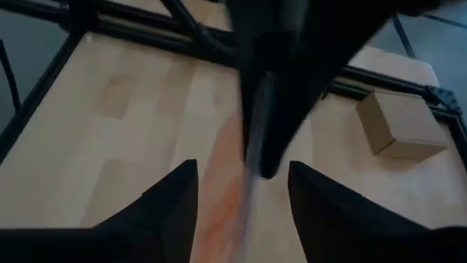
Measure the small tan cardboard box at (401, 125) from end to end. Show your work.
Physical span ≈ 12.3 cm
Edge pixels: (389, 91), (414, 159)
Span in pixels = √((414 - 389)² + (159 - 91)²) = 72 px
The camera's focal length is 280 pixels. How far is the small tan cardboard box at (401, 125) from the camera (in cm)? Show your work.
Depth = focal length · physical span / span in pixels = 280 · 12.3 / 72 = 47.8 cm
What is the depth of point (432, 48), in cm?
227.2
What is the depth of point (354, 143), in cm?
48.3
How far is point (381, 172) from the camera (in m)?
0.459
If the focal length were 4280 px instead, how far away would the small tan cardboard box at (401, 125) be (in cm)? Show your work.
Depth = focal length · physical span / span in pixels = 4280 · 12.3 / 72 = 731.2 cm
